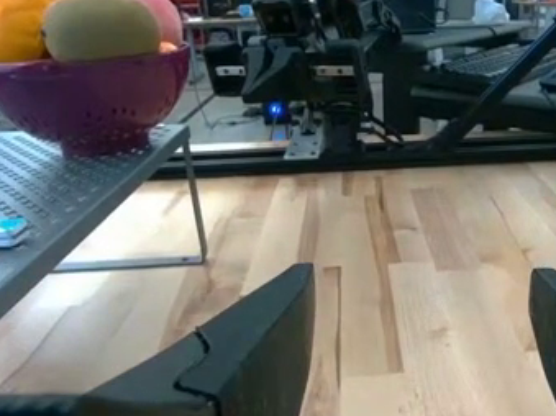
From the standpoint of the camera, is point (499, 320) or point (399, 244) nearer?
point (499, 320)

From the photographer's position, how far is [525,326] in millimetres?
293

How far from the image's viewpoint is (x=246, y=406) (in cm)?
7.0

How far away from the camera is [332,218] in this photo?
1.433 ft

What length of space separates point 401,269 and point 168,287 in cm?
16.2

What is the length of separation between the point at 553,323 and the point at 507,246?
30.2cm

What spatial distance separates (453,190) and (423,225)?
0.068 meters

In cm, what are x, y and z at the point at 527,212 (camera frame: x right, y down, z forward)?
(20.3, 0.4, 40.6)

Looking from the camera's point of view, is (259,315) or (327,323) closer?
(259,315)

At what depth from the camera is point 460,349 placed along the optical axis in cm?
28.8

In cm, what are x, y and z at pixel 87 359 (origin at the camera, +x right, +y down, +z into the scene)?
(-10.9, 8.9, 33.7)

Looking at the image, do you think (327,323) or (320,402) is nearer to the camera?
(320,402)

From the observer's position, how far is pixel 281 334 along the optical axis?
0.083m

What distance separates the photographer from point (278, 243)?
41.7 centimetres

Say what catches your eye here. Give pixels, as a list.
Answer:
- purple perforated bowl [76,100]

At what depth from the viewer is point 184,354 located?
7.2 cm

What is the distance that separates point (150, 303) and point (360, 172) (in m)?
0.230

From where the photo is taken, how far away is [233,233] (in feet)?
1.446
